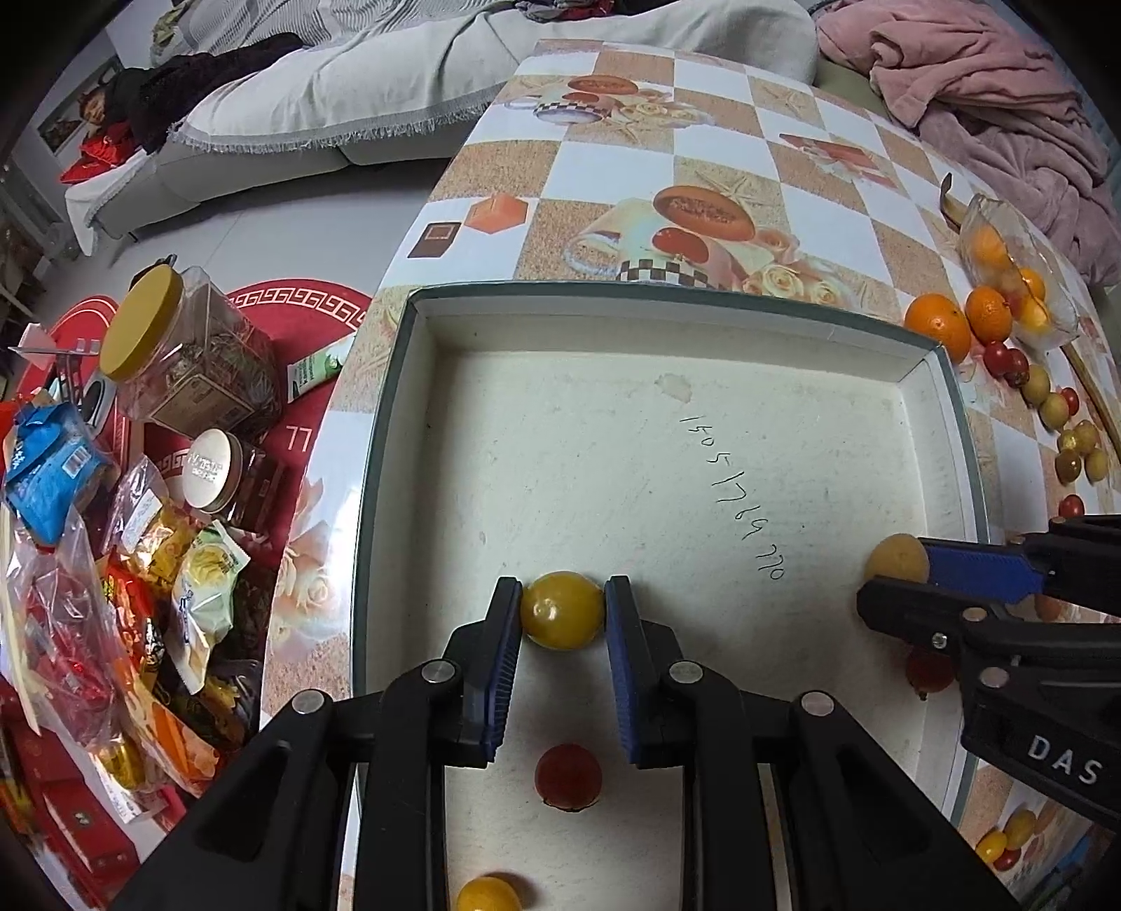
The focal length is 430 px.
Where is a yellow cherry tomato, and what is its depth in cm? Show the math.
Pixel: (562, 609)
Edges: (562, 570), (562, 650)
Span in pixels = 650 - 570 = 80 px
Actual span ≈ 2.2 cm
Distance = focal length * actual span / span in pixels = 430 * 2.2 / 80 = 11.8 cm
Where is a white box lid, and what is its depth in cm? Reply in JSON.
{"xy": [630, 449], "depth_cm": 14.2}
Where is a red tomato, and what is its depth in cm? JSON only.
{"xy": [568, 776], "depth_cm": 10.0}
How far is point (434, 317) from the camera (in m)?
0.13
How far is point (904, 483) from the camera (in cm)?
13.8
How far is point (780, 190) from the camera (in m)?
0.19
